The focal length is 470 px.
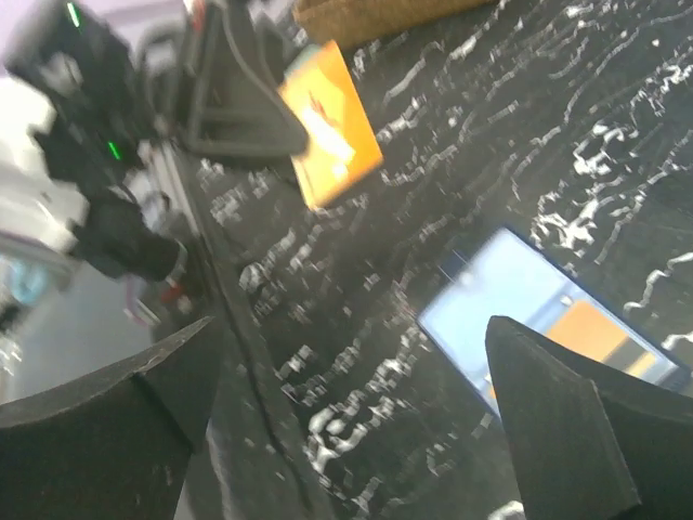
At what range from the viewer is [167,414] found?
0.342 ft

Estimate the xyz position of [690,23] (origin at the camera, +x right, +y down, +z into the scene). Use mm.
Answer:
(243, -167, 322)

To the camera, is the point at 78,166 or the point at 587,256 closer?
the point at 587,256

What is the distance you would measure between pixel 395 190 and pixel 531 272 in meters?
0.166

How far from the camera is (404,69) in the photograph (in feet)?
1.629

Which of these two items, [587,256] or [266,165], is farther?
[587,256]

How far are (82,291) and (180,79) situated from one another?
0.647 m

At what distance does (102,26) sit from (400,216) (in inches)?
10.48

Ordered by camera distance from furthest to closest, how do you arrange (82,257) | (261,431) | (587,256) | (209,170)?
(209,170) → (82,257) → (261,431) → (587,256)

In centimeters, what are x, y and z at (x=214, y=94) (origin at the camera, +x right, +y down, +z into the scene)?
(-8.4, -10.5, 30.2)

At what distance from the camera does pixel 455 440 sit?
32.0 centimetres

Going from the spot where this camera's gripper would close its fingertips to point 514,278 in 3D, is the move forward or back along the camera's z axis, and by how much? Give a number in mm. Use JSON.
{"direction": "forward", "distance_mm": 172}

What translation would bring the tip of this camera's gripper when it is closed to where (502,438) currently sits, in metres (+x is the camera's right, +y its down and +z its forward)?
(0.099, 0.096, 0.152)

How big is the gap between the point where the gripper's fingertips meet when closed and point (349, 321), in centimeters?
27.3

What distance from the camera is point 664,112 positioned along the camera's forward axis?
311 millimetres

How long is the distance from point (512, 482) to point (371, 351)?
5.79 inches

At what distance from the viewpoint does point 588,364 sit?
0.315 ft

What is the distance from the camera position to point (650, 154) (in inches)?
12.08

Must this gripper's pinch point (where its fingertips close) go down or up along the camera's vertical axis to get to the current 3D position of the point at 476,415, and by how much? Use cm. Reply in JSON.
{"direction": "down", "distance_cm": 8.6}

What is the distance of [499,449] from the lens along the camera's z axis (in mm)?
300

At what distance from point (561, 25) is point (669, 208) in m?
0.197

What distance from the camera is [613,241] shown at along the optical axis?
0.302 m

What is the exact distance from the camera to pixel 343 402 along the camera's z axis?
15.39 inches

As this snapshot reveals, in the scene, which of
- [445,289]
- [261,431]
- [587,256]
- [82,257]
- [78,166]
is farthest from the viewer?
[82,257]

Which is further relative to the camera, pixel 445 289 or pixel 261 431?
pixel 261 431

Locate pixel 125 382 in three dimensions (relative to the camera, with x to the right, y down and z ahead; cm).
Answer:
(-4.2, 2.3, 9.0)
